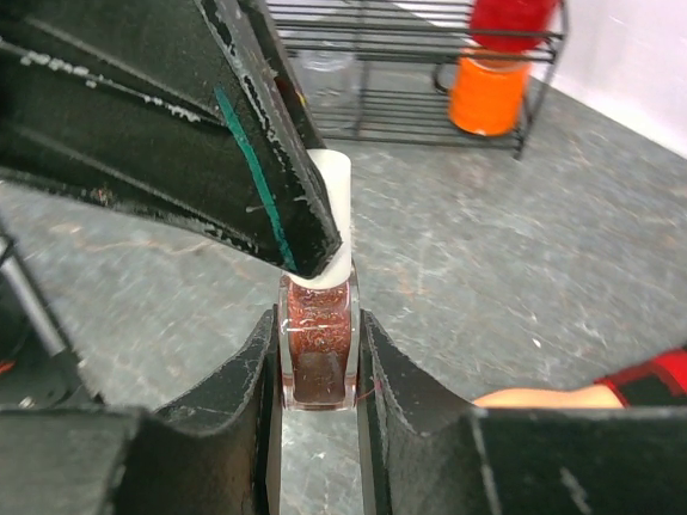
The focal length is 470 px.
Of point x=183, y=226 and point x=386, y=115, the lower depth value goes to point x=183, y=226.
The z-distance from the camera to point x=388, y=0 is 0.81 m.
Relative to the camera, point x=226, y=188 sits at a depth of 0.09 m.
